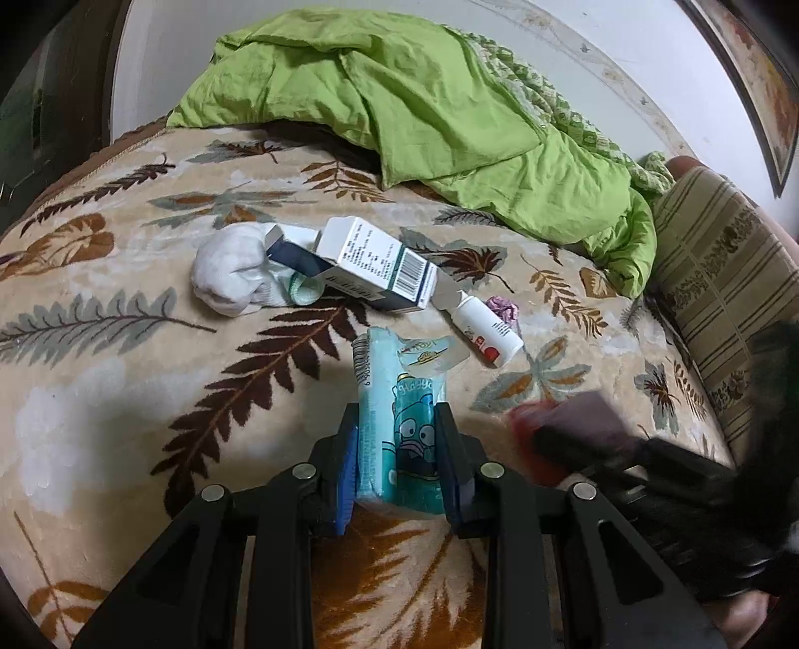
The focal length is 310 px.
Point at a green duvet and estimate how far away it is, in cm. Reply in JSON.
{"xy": [453, 116], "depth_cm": 38.2}
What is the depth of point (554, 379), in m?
0.260
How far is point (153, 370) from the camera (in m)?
0.132
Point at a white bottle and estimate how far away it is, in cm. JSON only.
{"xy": [481, 325], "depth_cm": 23.9}
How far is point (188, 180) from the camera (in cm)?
27.0
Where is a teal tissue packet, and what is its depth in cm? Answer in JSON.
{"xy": [398, 472], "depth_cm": 9.8}
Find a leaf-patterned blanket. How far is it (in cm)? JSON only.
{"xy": [137, 397], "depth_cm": 11.8}
